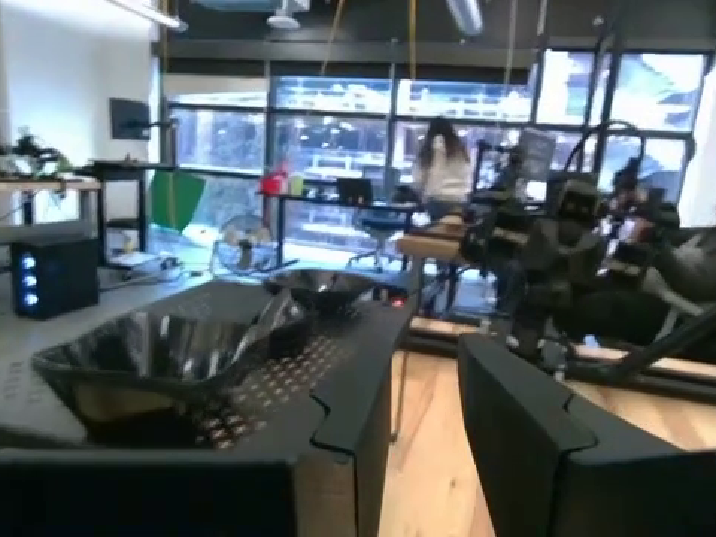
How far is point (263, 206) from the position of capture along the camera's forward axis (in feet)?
16.17

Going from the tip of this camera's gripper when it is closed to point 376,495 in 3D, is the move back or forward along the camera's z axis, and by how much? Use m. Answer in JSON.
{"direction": "back", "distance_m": 0.029}

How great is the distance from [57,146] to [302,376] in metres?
4.35

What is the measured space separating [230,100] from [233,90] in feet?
0.35

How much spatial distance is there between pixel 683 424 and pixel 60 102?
14.850 ft

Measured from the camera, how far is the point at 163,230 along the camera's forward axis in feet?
16.77

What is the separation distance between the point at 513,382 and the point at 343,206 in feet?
14.96

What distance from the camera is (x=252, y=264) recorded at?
455.7cm

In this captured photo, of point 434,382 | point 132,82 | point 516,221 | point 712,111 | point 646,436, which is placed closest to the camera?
point 646,436

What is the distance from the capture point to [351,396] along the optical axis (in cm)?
7.4

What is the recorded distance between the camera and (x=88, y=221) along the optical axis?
152.53 inches

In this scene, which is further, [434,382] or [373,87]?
[373,87]

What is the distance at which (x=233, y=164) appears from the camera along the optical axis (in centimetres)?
502.9

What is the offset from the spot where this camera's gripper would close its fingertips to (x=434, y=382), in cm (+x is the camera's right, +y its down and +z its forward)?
(9.4, 14.3, 57.7)

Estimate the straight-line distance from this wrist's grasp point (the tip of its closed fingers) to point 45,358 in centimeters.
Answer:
20.7

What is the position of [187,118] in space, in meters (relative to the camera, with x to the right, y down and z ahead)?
(-1.756, -1.547, 5.084)

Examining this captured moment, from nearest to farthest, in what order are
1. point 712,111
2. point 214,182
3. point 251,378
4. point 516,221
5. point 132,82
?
point 251,378 < point 516,221 < point 712,111 < point 132,82 < point 214,182

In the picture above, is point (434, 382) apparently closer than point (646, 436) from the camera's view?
No

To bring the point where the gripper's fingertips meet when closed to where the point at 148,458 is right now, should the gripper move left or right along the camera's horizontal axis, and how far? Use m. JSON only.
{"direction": "left", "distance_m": 0.031}

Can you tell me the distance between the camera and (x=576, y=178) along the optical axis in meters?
0.62

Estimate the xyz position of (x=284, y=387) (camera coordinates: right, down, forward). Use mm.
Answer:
(-46, 74, 305)

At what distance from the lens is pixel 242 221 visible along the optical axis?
14.994 ft

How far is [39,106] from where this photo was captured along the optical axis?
372.6 centimetres

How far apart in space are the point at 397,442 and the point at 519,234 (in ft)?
0.94

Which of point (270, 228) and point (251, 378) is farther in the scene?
point (270, 228)

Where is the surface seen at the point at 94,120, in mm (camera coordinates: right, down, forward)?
(-2217, -1253, 4184)

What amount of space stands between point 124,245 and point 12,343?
5.926 feet
